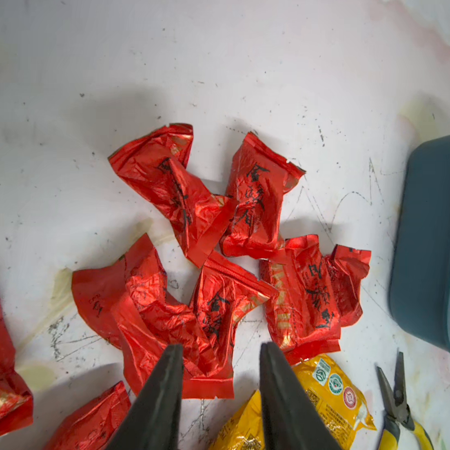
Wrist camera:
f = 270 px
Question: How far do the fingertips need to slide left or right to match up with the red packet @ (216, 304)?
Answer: 3 millimeters to the left, roughly.

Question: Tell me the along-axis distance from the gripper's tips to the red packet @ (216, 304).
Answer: Approx. 83 millimeters.

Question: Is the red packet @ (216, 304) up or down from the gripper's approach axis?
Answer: The gripper should go down.

